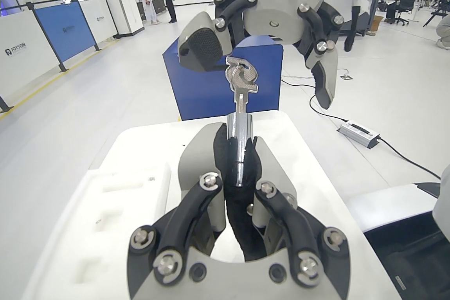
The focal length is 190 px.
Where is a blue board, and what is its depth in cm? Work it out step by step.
Position in the image: (67, 29)
Endpoints: (56, 5), (78, 52)
Size in the image = √((78 - 56)² + (52 - 5)²) = 52 px
Physical size ≈ 89.7 cm
Distance = focal length · physical size / size in the image = 190 · 89.7 / 52 = 327.8 cm
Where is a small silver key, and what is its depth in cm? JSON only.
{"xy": [240, 73], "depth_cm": 14.5}
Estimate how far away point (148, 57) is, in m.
3.52
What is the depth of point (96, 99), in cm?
226.2
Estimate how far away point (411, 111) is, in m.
1.73
